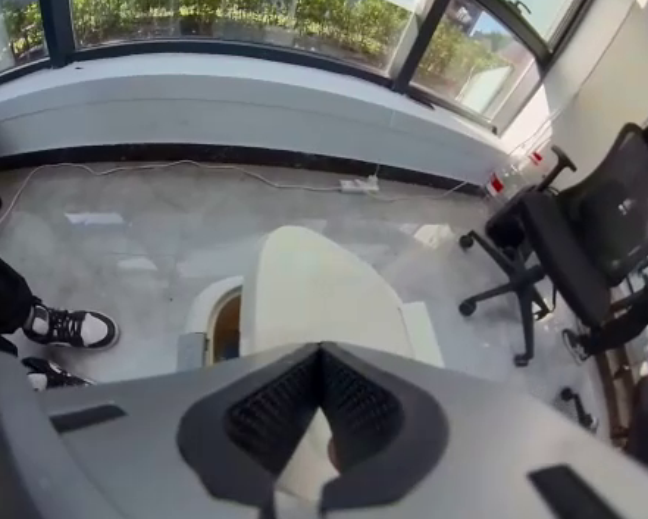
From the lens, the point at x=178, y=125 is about 65 cm away.
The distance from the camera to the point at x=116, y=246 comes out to 56 cm.
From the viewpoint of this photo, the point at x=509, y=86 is 92 cm away.
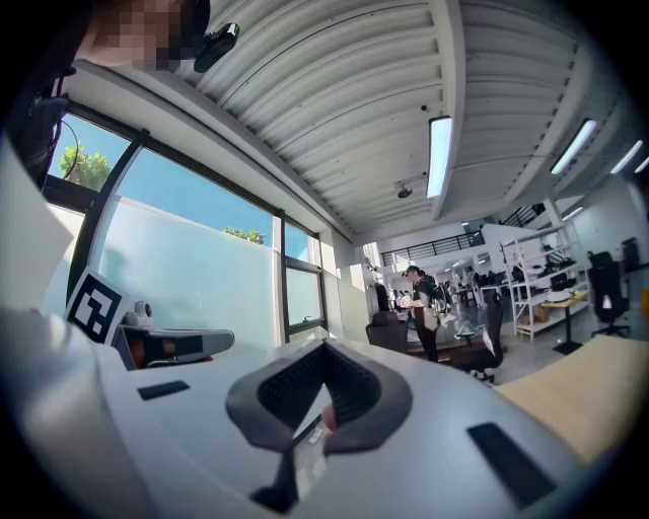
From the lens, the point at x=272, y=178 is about 140 cm away.
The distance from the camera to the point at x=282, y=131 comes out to 111 cm.
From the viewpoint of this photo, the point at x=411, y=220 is 283 cm away.
